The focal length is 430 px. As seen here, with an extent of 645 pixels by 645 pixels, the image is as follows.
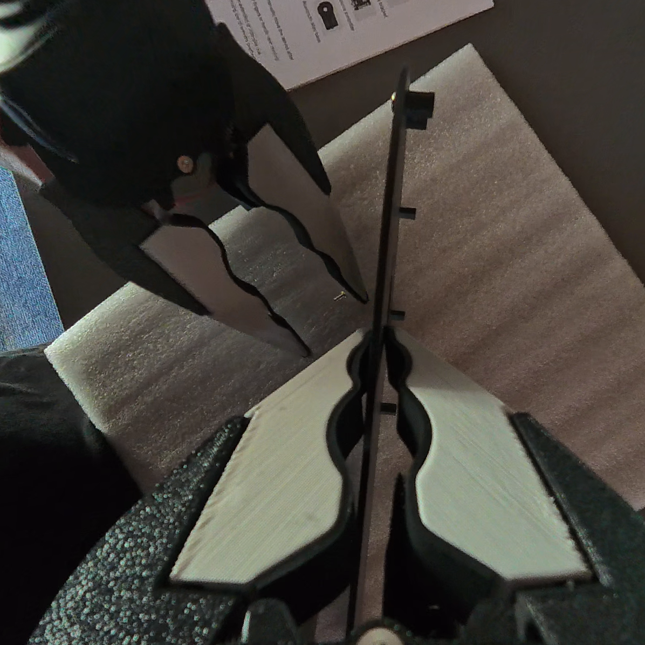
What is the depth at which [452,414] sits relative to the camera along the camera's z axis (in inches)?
3.56

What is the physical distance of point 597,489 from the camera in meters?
0.068

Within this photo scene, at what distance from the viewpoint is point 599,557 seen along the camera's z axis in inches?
2.22

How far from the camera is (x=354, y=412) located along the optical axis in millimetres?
101

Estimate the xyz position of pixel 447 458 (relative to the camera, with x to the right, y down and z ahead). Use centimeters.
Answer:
(2.4, 2.6, 7.9)

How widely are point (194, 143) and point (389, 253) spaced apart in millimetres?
93

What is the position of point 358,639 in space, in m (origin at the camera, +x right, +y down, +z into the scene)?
(0.005, 0.040, 0.050)

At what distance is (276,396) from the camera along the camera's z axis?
102mm

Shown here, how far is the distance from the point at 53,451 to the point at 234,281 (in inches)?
5.84

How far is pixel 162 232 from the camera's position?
0.633 feet

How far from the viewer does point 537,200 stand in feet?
0.824

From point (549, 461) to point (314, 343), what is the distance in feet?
0.632

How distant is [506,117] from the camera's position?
25.9cm

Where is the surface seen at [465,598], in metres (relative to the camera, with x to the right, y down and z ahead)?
(0.022, 0.044, 0.061)

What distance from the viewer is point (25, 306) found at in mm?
1537
